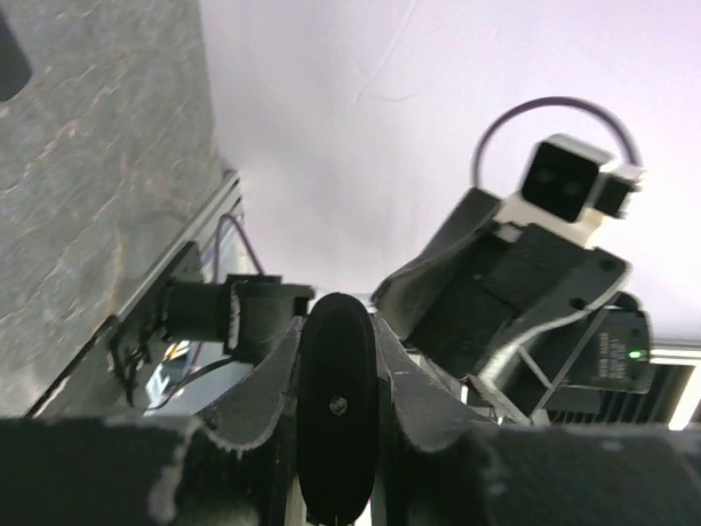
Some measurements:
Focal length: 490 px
Measured from the camera, the closer of the spot at (470, 293) and the spot at (664, 129) is the spot at (470, 293).
As the crow flies, the spot at (628, 32) to the spot at (470, 293) is 551 mm.
Comparing the spot at (589, 319) and the spot at (238, 425), the smaller distance from the camera belongs to the spot at (238, 425).
The distance from the camera to the spot at (21, 33) is 301 mm.
In this image, the spot at (628, 32) is behind the spot at (431, 383) by roughly 524 mm.
